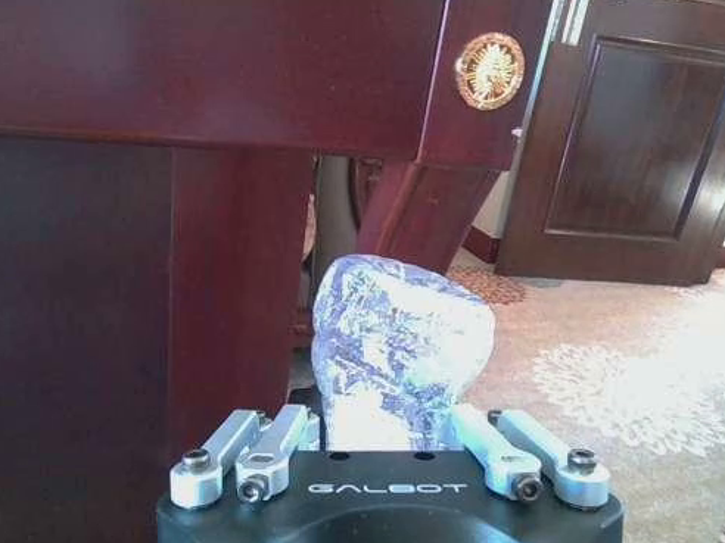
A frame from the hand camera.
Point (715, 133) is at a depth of 2.0 metres.
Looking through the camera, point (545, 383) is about 1.4 metres away.
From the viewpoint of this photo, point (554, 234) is 2.0 metres away.
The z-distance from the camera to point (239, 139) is 0.3 metres.
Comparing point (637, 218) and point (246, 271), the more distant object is point (637, 218).
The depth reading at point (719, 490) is 1.1 metres.
